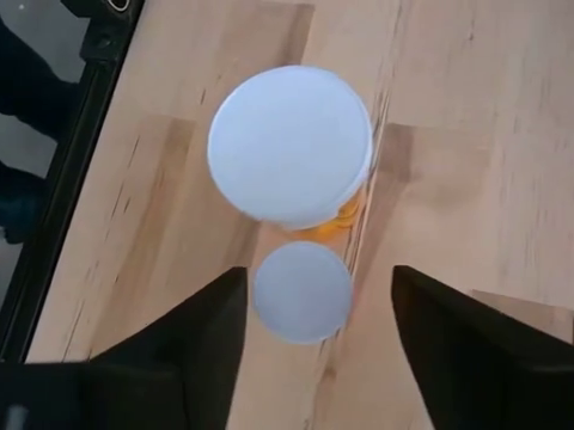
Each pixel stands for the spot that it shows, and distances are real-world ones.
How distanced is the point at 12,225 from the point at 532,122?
0.955 metres

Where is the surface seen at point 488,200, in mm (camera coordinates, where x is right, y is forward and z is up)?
(80, 152, 6)

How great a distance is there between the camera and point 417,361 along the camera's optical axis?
89 millimetres

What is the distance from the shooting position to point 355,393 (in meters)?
0.147

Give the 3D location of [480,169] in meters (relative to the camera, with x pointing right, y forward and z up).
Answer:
(0.078, 0.155, 0.019)

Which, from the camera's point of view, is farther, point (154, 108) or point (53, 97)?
point (53, 97)

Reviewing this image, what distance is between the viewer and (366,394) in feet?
0.479

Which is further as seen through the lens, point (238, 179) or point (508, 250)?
point (508, 250)

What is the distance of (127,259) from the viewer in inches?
6.98

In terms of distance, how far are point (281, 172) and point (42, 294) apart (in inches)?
5.89

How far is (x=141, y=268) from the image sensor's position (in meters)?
0.175

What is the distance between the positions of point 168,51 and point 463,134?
5.81 inches

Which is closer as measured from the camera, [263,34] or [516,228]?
[516,228]

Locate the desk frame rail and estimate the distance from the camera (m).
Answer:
(66, 179), 0.189 m

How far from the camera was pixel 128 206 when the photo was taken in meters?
0.183

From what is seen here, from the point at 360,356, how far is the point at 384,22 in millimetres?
147

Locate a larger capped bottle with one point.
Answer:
(291, 146)

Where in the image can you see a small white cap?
(303, 293)

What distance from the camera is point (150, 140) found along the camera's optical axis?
18.8 cm

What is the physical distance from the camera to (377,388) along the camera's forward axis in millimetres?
146
